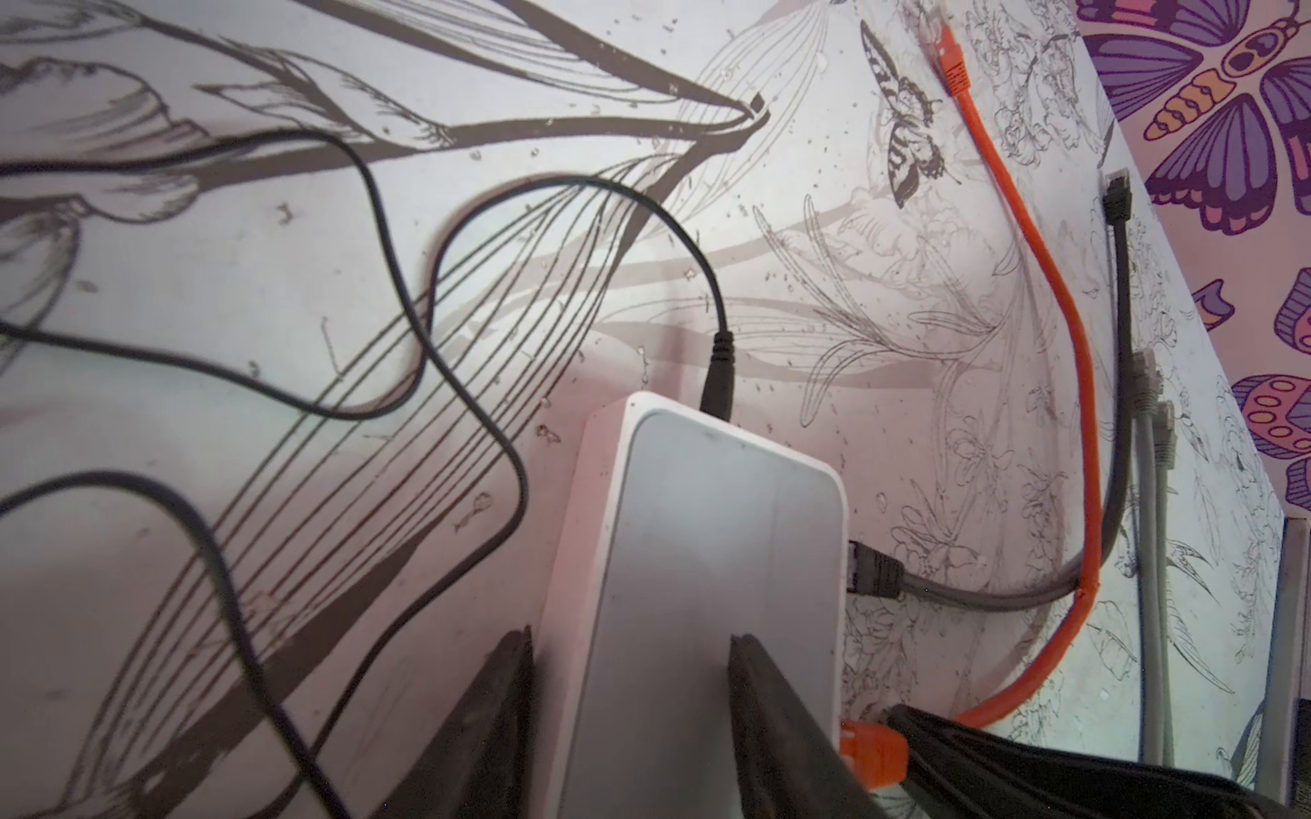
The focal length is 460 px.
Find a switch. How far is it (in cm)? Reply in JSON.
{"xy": [709, 540], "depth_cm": 9.8}
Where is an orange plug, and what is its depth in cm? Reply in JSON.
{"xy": [872, 755], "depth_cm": 11.8}
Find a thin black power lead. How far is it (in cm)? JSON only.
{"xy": [715, 369], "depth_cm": 12.6}
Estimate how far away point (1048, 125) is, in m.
0.318
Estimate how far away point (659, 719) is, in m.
0.086
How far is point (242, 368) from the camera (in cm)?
8.6
